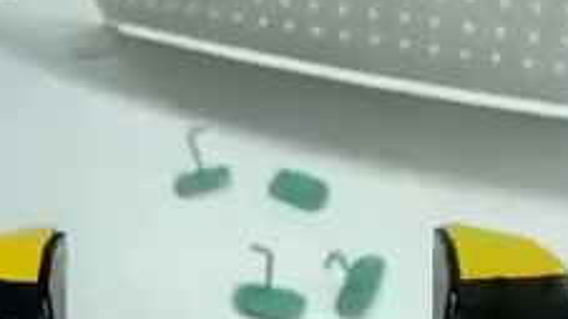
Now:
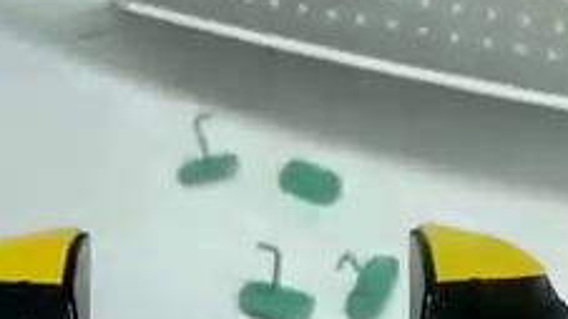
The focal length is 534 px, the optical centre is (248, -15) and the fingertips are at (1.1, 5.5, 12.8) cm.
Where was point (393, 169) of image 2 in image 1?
[379, 176]
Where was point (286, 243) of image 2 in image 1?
[278, 246]
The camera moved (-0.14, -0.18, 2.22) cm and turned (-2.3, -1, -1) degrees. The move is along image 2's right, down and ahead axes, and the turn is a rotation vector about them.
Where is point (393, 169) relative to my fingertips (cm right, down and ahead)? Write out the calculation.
Match in image 1: (379, 176)
Lens distortion: large, but it mostly cancels out here
Corrected for the turn = (379, 176) rotated by (2.3, 1, 1) degrees = (384, 155)
Shift in y = 155 - 169 = -14 px
Pixels from centre = 155 - (-15) = 170 px
Depth = (focal length * move down - pixels from centre * move ahead) / shift = (534 * (-0.18) - 170 * 2.22) / (-14) = (-96.12 - 377.4) / (-14) = -473.52 / (-14) = 33.8 cm
Right of the camera ≈ 9.8 cm
Down from the camera ≈ 12.5 cm
From the fingertips = (right, down, depth) - fingertips = (9.8, 12.5, 33.8) - (1.1, 5.5, 12.8) = (8.7, 7.0, 21.0) cm
Between the fingers? no
